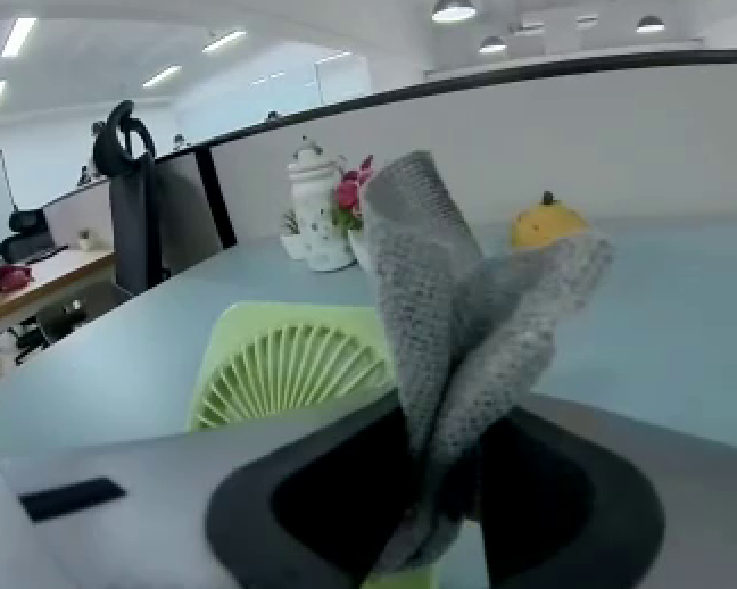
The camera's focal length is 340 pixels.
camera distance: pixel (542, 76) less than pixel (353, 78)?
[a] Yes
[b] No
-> a
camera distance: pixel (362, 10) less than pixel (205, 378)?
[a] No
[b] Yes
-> a
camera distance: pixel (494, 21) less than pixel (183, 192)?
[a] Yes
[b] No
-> b
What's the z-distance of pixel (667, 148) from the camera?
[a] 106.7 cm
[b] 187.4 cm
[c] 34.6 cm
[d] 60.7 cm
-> c
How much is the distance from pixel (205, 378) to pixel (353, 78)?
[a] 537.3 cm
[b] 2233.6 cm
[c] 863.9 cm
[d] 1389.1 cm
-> a
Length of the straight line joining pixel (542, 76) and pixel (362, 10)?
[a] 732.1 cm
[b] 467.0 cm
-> b
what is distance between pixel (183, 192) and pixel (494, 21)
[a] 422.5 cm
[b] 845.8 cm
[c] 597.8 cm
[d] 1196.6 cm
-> c
